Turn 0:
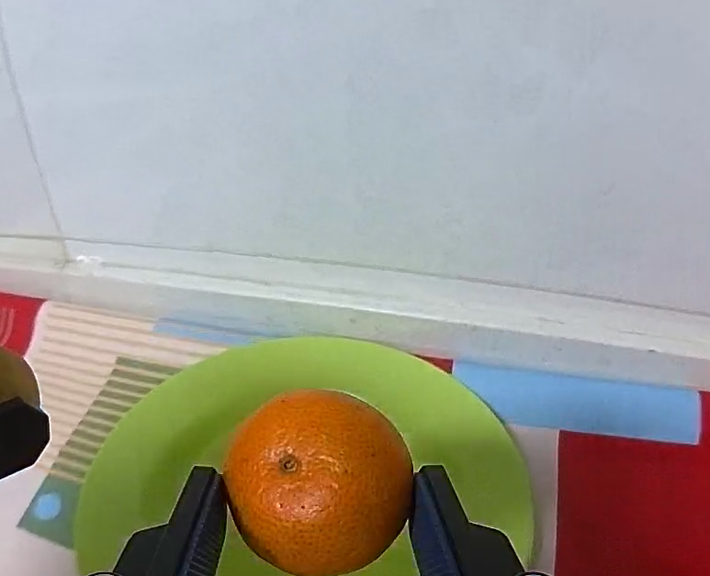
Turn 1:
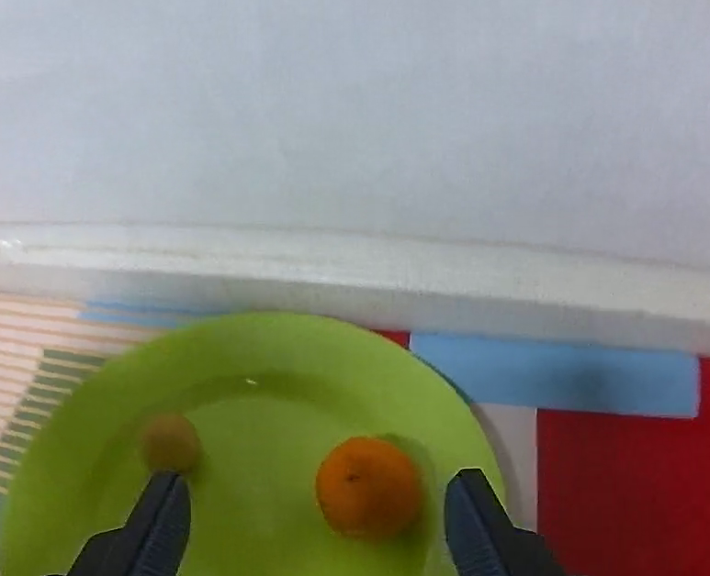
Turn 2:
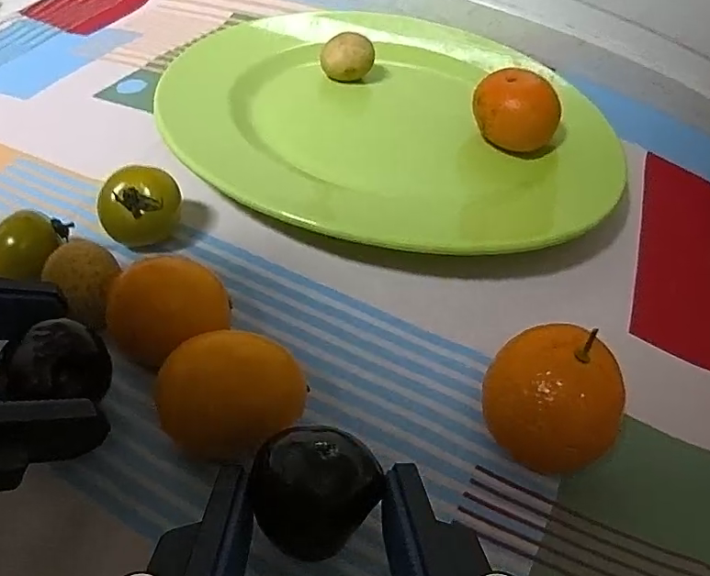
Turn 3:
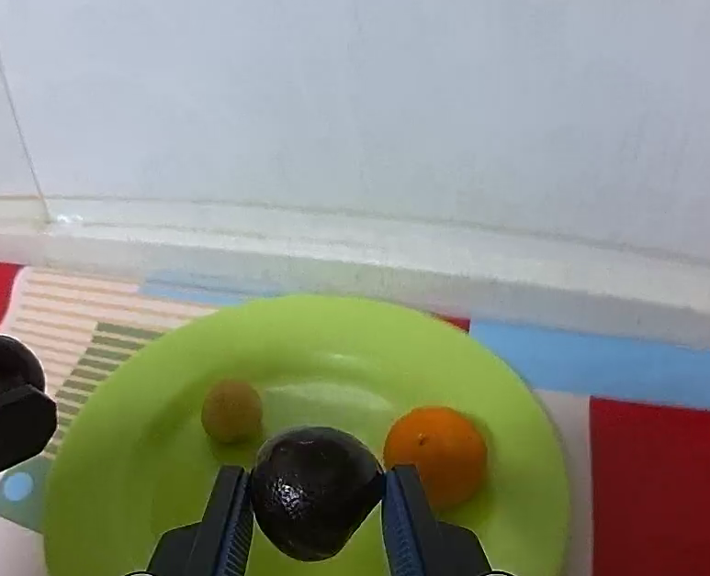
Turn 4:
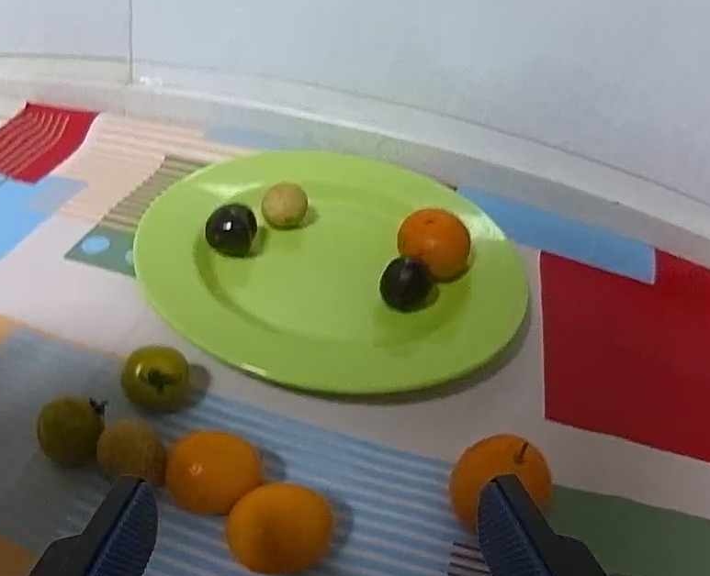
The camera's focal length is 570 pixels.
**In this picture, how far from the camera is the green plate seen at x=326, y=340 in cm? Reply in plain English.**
Approximately 27.0 cm.

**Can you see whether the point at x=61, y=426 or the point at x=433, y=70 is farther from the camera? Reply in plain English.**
The point at x=433, y=70 is further away.

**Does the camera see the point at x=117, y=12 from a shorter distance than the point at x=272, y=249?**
No.

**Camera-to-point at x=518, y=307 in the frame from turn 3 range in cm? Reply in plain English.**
That's 28.4 cm.

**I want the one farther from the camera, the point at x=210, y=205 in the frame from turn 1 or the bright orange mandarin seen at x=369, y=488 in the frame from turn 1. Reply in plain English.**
The point at x=210, y=205 in the frame from turn 1 is farther.

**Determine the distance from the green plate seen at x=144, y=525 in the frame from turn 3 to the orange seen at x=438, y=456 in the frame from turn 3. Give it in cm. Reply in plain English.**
Around 12.5 cm, point to point.

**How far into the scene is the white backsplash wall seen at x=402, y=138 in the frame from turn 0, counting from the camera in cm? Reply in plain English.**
About 27.0 cm.

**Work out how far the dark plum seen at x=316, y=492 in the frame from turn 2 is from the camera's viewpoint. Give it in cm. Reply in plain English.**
Close to 10.3 cm.

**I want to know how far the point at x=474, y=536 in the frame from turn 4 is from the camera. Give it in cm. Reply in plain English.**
That's 20.5 cm.

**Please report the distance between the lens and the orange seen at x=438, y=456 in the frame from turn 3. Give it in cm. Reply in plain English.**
Somewhere near 20.4 cm.

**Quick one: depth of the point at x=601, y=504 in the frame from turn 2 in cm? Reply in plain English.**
About 14.3 cm.

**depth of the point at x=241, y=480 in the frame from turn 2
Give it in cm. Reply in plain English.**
Its depth is about 10.8 cm.

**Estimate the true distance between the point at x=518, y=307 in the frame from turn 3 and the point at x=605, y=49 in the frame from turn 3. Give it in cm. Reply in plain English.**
Somewhere around 13.6 cm.

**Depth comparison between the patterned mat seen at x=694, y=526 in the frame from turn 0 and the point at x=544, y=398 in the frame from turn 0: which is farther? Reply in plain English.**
The point at x=544, y=398 in the frame from turn 0.

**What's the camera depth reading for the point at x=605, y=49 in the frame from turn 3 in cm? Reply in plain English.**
21.0 cm from the camera.

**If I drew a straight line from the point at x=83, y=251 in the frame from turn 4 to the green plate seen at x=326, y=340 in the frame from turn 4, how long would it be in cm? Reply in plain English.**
15.6 cm

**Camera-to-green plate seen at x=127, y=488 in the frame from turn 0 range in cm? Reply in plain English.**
25.5 cm, roughly.

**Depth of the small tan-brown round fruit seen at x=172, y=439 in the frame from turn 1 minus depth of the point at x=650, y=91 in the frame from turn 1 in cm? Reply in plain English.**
By about 3.3 cm.

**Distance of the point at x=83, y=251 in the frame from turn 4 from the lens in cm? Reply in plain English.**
Around 30.4 cm.

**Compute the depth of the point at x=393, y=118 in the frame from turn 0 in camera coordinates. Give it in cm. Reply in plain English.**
Depth: 26.5 cm.

